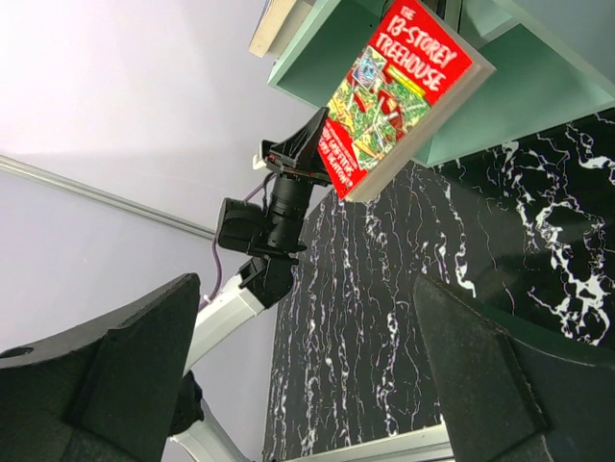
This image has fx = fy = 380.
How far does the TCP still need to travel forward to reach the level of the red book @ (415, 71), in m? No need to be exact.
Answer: 0.28 m.
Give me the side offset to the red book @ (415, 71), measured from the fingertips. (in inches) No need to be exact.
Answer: 4 in right.
